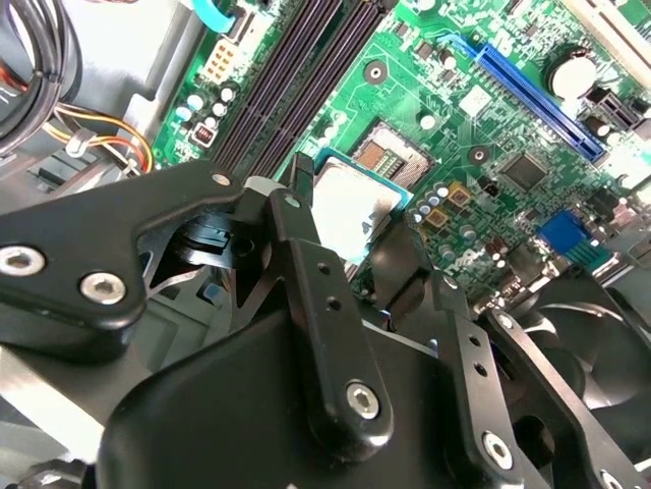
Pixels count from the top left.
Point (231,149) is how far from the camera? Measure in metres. 0.227 metres.
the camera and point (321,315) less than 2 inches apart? No
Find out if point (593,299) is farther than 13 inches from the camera No
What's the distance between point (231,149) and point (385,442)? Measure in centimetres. About 19.5 centimetres.
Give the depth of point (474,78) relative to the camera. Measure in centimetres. I'd estimate 20.5 centimetres.
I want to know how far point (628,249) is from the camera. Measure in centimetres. Depth: 21.4 centimetres.
